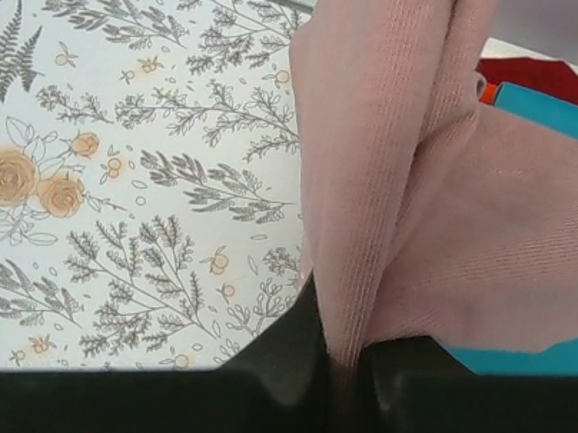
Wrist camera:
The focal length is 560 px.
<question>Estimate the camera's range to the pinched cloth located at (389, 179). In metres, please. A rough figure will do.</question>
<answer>0.08 meters</answer>
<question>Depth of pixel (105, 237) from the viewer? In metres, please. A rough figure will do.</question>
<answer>0.40 meters</answer>
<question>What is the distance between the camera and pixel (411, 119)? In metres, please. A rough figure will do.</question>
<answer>0.08 meters</answer>
